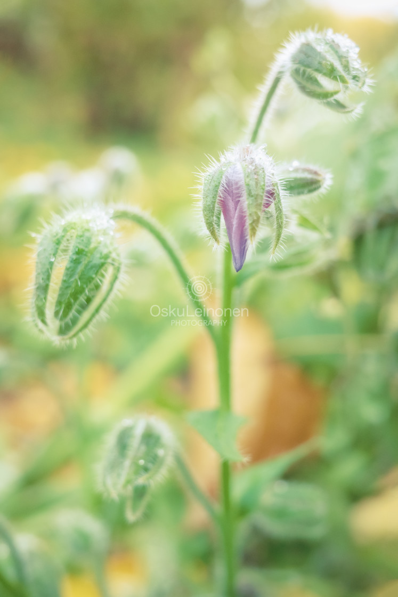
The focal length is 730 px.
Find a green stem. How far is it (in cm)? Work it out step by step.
Location: (170, 252)
Edge pixels: (132, 207), (214, 337)
Apparent size = √((214 - 132)² + (337 - 207)²) = 154 px
Real size ≈ 2.1 cm
Depth = focal length × real size / apparent size = 730 × 2.1 / 154 = 10.0 cm
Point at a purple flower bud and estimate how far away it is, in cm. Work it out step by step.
Location: (240, 198)
Edge pixels: (237, 271), (244, 145)
Apparent size = √((244 - 237)² + (271 - 145)²) = 126 px
Real size ≈ 1.5 cm
Depth = focal length × real size / apparent size = 730 × 1.5 / 126 = 8.7 cm
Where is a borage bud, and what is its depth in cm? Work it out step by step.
Location: (74, 273)
Edge pixels: (54, 341), (95, 208)
Apparent size = √((95 - 54)² + (341 - 208)²) = 139 px
Real size ≈ 1.9 cm
Depth = focal length × real size / apparent size = 730 × 1.9 / 139 = 10.0 cm
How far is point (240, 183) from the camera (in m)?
0.09
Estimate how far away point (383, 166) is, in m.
0.13
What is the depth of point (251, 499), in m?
0.12
